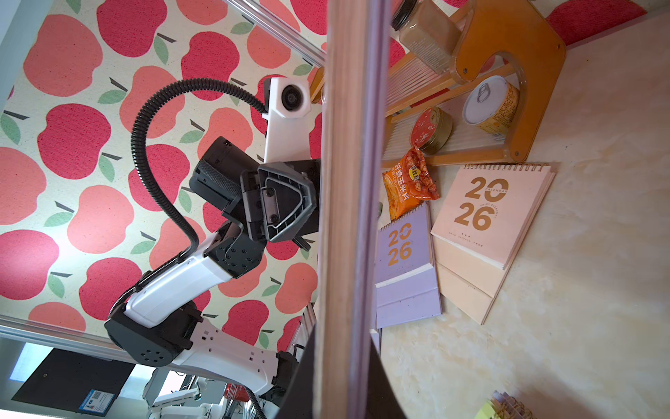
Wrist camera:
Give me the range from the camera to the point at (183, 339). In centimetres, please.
Around 39.2 cm.
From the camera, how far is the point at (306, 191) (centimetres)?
Around 19.7 cm.
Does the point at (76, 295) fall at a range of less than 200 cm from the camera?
Yes.
